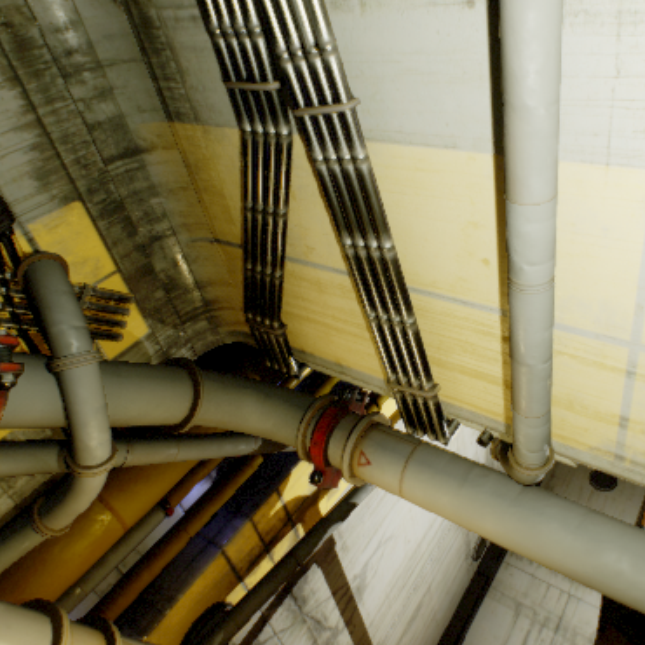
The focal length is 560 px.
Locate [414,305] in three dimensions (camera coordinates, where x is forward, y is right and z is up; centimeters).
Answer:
(390, 67, 12)

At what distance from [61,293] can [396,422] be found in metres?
6.44

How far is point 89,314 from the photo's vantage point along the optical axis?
4.77 metres

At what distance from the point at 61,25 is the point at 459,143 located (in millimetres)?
2983

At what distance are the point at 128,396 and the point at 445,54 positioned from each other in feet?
10.7

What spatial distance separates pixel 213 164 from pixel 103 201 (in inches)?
37.6

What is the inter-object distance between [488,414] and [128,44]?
12.3 ft

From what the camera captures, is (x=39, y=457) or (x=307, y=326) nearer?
(x=39, y=457)

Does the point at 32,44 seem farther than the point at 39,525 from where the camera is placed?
No

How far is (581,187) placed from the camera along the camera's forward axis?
2.58 m

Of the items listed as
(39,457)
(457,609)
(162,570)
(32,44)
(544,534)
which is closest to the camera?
(544,534)

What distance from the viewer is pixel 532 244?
8.68 feet

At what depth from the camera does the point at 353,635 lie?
1009cm

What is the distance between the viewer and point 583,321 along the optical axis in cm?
304

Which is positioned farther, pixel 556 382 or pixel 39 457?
pixel 39 457

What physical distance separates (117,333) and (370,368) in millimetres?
2139

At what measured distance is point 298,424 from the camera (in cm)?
508

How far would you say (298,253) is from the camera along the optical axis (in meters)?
4.39

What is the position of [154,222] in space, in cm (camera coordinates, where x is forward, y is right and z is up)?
(500, -139, 87)

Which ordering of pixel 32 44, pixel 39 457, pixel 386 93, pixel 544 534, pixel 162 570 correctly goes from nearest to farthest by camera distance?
pixel 386 93 → pixel 544 534 → pixel 32 44 → pixel 39 457 → pixel 162 570

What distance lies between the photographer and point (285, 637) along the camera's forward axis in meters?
8.36

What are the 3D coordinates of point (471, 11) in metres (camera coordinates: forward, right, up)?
(2.44, 0.69, 1.43)

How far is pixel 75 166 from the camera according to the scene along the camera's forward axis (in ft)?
14.6
